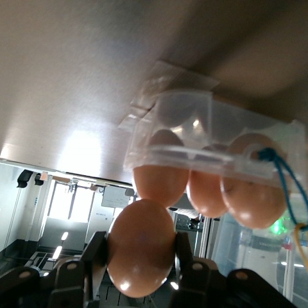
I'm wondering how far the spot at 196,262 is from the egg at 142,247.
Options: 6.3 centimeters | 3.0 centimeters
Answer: 3.0 centimeters
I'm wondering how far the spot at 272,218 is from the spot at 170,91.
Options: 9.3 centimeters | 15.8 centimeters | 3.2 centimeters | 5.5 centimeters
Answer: 9.3 centimeters
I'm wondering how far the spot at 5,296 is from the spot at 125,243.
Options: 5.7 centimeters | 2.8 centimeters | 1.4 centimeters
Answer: 5.7 centimeters
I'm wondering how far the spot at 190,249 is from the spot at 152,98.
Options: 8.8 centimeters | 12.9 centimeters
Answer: 8.8 centimeters
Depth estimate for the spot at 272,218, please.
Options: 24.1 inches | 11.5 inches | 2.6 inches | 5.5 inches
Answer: 5.5 inches
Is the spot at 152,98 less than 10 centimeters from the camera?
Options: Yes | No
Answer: No
